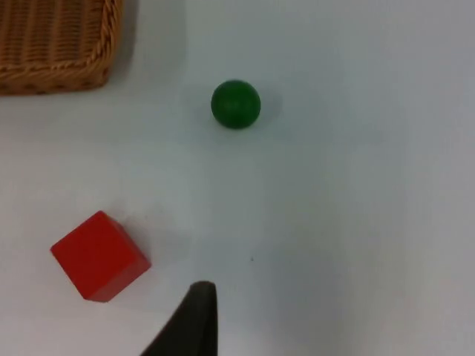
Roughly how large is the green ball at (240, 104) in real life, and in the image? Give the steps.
Physical size ~ 4.2 cm
Endpoints: (211, 104), (260, 104)
Size in pixels = 260 - 211 = 49 px
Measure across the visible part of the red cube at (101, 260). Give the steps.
Physical size ~ 6.1 cm
Endpoints: (76, 228), (123, 289)
Size in pixels = sqrt((123 - 76)**2 + (289 - 228)**2) = 77 px
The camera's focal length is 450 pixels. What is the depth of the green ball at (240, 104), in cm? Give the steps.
Depth = focal length * physical size / size in pixels = 450 * 4.2 / 49 = 38.6 cm
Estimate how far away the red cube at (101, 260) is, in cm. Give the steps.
Depth = focal length * physical size / size in pixels = 450 * 6.1 / 77 = 35.6 cm
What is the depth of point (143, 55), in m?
0.446
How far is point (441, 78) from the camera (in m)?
0.430
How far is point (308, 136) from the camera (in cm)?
41.4
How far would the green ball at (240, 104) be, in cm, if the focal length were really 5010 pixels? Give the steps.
Depth = focal length * physical size / size in pixels = 5010 * 4.2 / 49 = 429.4 cm
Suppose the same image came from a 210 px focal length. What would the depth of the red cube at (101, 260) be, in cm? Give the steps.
Depth = focal length * physical size / size in pixels = 210 * 6.1 / 77 = 16.6 cm
